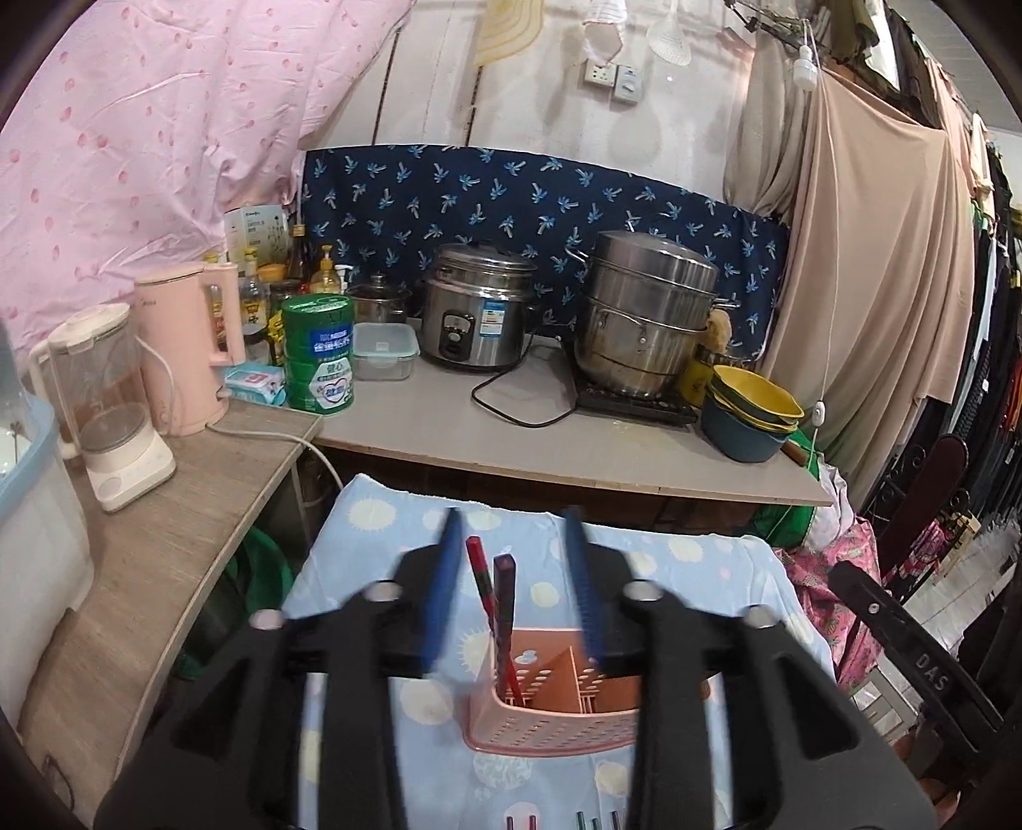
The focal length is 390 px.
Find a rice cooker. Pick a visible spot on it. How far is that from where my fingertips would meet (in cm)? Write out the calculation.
Where the fingertips would meet: at (511, 516), depth ≈ 13.1 cm
Rice cooker: at (480, 301), depth ≈ 77.2 cm
Forward = object depth - fingertip depth = 77.2 - 13.1 = 64.1 cm
Right of the fingertips ≈ -6.3 cm
Down from the fingertips ≈ -26.4 cm
Straight-line distance = sqrt(forward^2 + right^2 + down^2) = sqrt(64.1^2 + (-6.3)^2 + (-26.4)^2) = 69.6 cm
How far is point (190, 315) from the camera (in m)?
0.393
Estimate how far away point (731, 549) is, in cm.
53.4
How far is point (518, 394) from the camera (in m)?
0.818
